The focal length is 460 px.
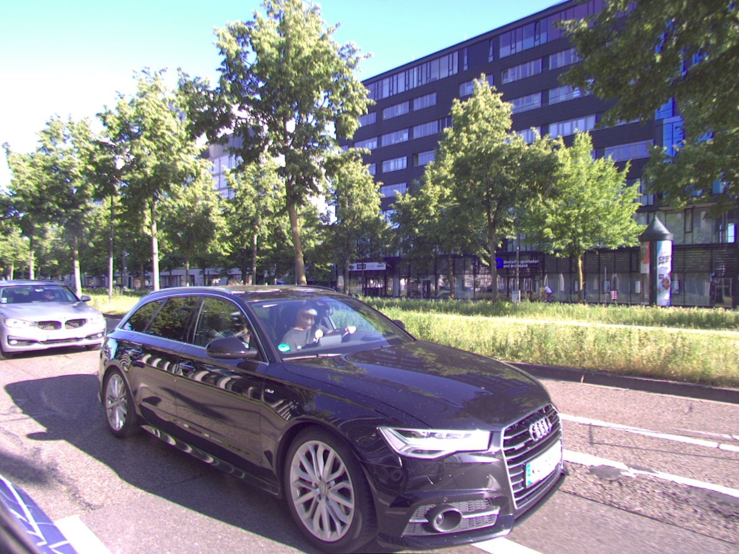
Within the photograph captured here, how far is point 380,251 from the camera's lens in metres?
41.4

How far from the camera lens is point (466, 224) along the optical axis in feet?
75.7

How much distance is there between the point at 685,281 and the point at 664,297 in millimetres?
16210

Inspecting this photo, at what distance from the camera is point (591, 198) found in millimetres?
26520

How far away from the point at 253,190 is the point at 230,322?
31.6m

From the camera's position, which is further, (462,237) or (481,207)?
(462,237)

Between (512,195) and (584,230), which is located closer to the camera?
(512,195)

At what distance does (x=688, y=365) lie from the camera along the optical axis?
6.21 meters

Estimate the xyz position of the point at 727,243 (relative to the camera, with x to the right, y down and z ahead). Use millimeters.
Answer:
(27978, -2487, 34881)

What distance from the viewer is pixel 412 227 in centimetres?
3604

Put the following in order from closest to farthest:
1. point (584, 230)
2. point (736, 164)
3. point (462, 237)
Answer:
point (736, 164), point (584, 230), point (462, 237)

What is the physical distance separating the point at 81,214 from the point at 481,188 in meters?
21.2

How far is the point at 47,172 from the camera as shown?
26.6 metres

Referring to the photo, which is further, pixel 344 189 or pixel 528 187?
pixel 344 189

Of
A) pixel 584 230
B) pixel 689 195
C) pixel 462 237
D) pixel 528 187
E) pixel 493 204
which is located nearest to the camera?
pixel 689 195

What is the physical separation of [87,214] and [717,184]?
1135 inches

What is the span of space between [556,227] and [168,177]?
2128 centimetres

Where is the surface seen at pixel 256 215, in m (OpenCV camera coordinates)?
(-8.31, -4.45, 34.50)

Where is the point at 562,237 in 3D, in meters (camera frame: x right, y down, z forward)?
(11.93, -2.39, 27.95)

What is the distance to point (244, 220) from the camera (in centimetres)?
3422

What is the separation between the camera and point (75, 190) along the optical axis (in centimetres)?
2528

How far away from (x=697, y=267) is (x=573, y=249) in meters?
14.4

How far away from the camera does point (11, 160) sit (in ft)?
76.8
